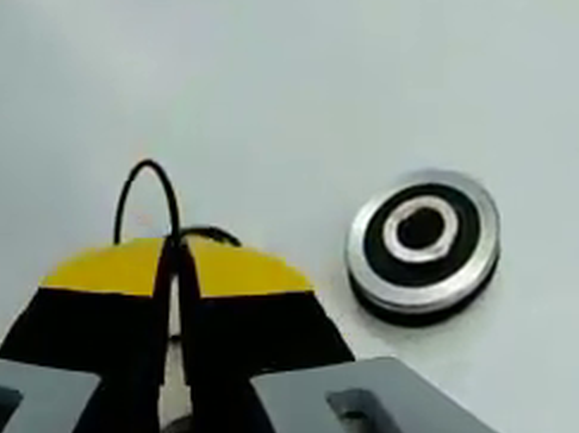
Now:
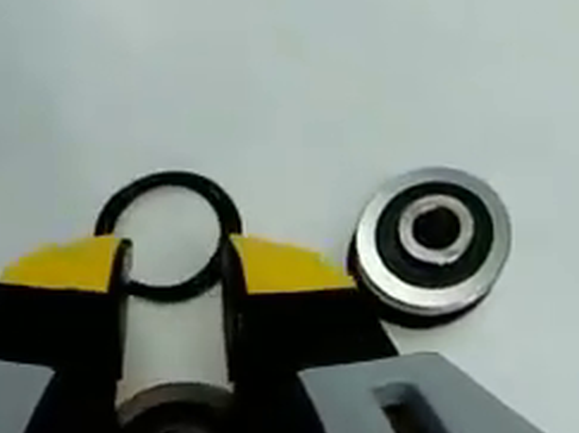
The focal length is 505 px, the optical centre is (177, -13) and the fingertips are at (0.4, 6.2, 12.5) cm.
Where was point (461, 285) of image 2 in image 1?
[449, 280]
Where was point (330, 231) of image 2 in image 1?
[324, 246]
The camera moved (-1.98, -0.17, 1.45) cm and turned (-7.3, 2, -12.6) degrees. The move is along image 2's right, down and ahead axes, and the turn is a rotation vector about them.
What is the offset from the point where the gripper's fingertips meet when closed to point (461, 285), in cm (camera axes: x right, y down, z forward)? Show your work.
In image 1: (449, 280)
Lens distortion: too large to triangulate
Estimated depth ≈ 9.1 cm
Right of the camera ≈ 6.8 cm
Down from the camera ≈ 7.1 cm
Offset = (right, down, depth) − fingertips = (6.8, 7.1, 9.1) − (0.4, 6.2, 12.5) = (6.4, 0.9, -3.4) cm
Between the fingers? no
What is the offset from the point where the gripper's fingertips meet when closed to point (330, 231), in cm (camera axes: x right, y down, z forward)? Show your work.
In image 1: (324, 246)
Lens distortion: too large to triangulate
Estimated depth ≈ 13.2 cm
Right of the camera ≈ 4.5 cm
Down from the camera ≈ 7.3 cm
Offset = (right, down, depth) − fingertips = (4.5, 7.3, 13.2) − (0.4, 6.2, 12.5) = (4.1, 1.1, 0.7) cm
Between the fingers? maybe
